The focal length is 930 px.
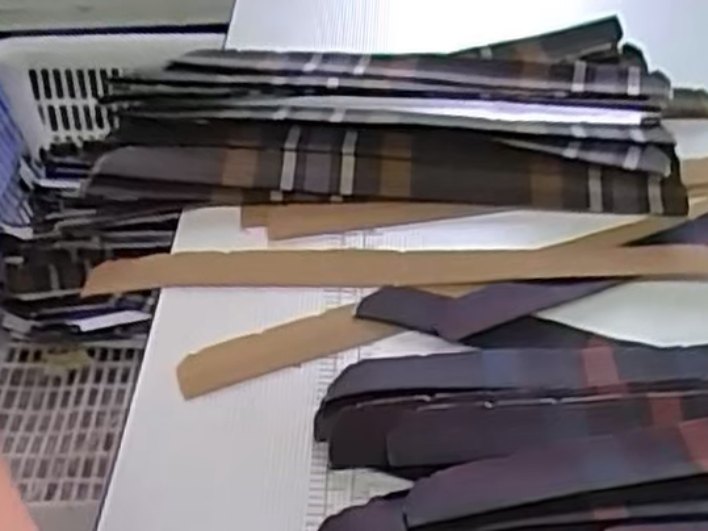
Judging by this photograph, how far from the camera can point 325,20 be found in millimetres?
630

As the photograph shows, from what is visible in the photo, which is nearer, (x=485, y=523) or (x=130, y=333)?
(x=485, y=523)

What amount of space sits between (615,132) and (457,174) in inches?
3.07

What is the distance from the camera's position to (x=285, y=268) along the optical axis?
38.4cm

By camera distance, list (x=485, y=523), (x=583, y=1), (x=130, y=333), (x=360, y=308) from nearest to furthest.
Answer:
1. (x=485, y=523)
2. (x=360, y=308)
3. (x=583, y=1)
4. (x=130, y=333)

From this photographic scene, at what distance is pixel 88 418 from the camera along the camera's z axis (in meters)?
0.638

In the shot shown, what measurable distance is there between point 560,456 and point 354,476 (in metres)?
0.068

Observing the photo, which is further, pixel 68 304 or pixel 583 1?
pixel 68 304

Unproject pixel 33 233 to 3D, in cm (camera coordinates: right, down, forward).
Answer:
(-23.7, -2.4, 70.0)

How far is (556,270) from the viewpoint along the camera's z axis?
37.3cm

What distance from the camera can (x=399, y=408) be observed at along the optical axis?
313 mm

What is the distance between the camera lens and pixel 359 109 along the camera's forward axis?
0.442 m

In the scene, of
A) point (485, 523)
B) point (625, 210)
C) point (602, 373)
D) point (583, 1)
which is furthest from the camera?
point (583, 1)

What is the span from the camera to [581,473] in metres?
0.287

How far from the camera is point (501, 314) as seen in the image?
1.163 ft

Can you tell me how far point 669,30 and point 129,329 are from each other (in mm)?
419

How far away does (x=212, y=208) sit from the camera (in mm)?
407

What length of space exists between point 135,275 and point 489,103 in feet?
0.602

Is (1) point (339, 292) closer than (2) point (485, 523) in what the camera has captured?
No

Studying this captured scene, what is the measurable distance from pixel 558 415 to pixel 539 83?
203 mm

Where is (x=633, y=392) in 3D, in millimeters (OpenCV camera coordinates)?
(96, 43, 314)

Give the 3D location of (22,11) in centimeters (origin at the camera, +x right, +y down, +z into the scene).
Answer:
(-57.1, -43.9, 163.6)

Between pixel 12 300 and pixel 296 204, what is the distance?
36.4 cm
